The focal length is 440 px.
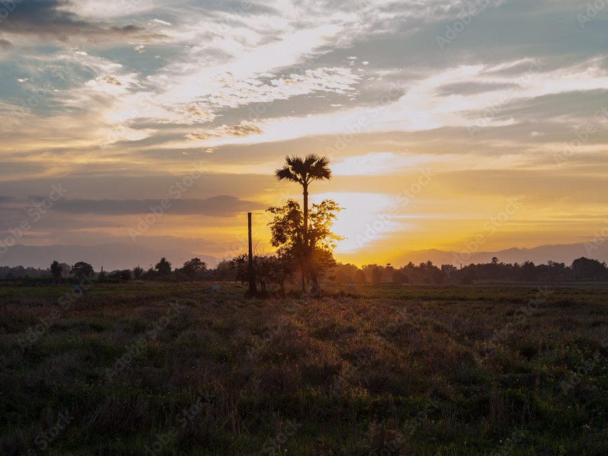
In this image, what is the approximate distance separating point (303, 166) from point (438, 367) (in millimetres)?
32643

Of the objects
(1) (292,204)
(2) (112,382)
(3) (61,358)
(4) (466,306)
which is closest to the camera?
(2) (112,382)

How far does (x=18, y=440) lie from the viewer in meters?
6.82

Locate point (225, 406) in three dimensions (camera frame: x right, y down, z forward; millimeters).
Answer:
(-1420, 3263, 8142)

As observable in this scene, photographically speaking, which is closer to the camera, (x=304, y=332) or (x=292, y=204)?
(x=304, y=332)

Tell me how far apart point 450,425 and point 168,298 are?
3212 cm

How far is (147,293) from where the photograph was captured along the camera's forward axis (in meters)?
42.9

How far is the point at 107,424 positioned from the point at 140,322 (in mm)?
12277

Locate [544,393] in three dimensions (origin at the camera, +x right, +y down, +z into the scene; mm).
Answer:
(4761, 3286, 8640)

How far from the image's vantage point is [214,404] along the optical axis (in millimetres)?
8180

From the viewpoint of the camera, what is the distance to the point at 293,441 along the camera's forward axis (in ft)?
22.8

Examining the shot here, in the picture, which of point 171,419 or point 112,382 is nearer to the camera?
point 171,419

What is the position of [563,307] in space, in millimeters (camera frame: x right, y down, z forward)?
(17828, 5484, 30004)

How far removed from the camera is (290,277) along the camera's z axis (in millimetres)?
50354

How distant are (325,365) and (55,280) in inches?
2558

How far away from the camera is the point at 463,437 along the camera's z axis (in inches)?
273

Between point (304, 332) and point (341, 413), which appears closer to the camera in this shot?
point (341, 413)

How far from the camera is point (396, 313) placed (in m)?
24.2

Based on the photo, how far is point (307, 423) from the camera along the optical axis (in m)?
7.77

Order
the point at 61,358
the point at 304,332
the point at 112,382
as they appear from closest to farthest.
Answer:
the point at 112,382, the point at 61,358, the point at 304,332

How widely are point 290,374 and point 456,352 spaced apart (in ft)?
16.9

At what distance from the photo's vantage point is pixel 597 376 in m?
9.86

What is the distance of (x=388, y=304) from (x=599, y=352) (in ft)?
64.9
